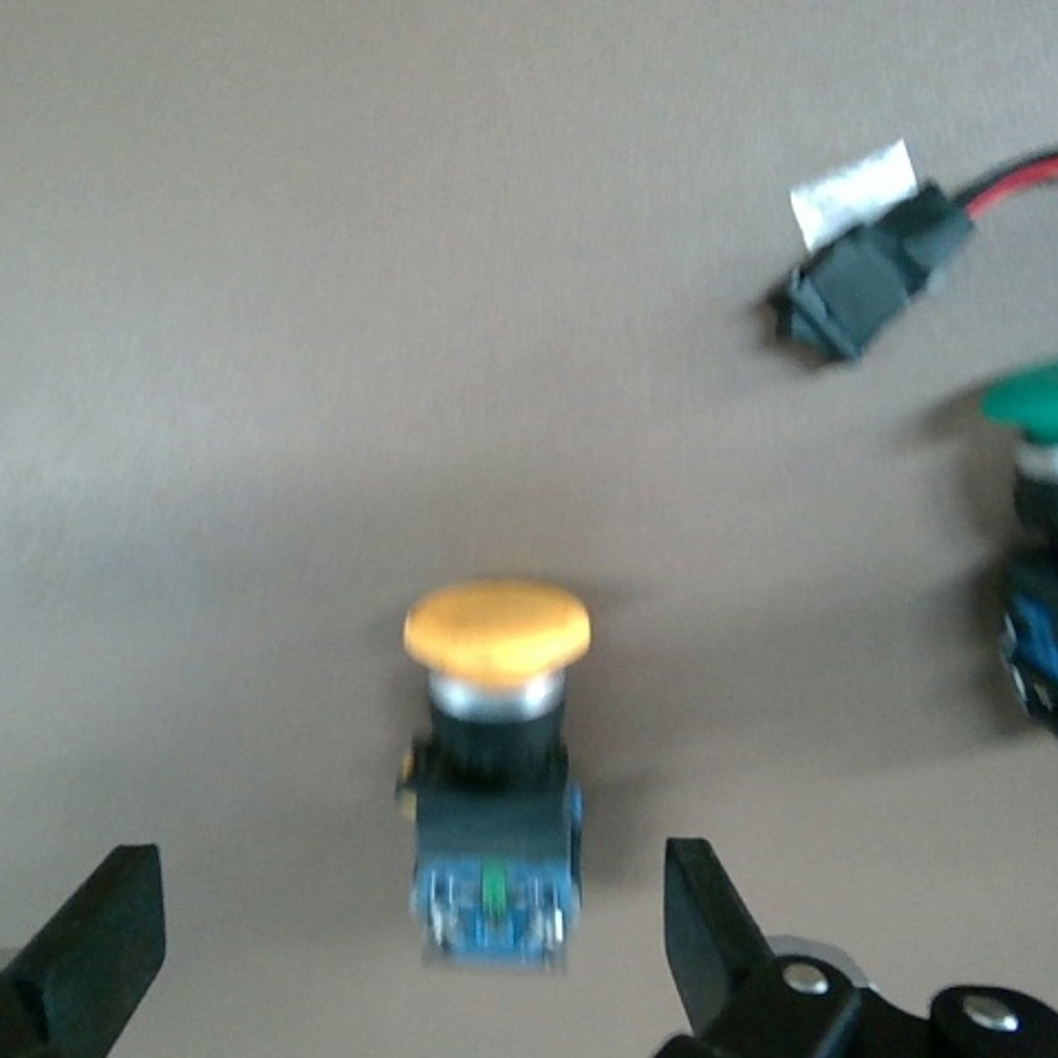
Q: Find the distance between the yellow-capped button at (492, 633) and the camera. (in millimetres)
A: The camera is 177 millimetres from the yellow-capped button at (492, 633).
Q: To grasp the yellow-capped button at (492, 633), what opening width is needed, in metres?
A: Something like 0.039 metres.
